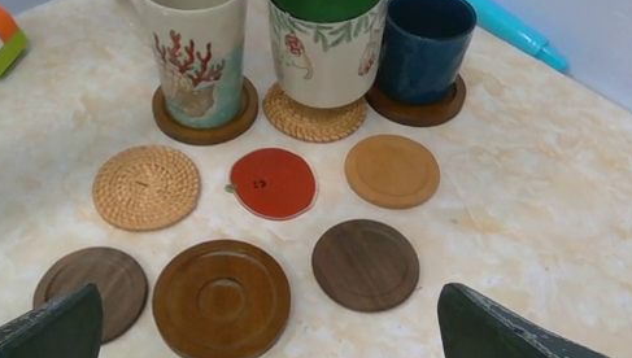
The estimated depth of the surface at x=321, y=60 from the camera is 493 mm.
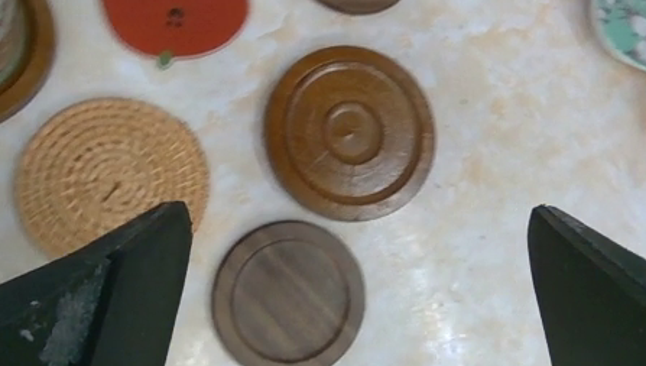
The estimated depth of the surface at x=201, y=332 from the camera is 356 mm.
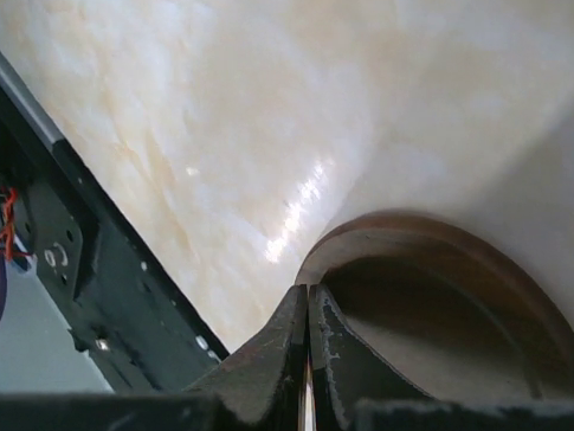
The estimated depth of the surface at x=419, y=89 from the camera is 114 mm.
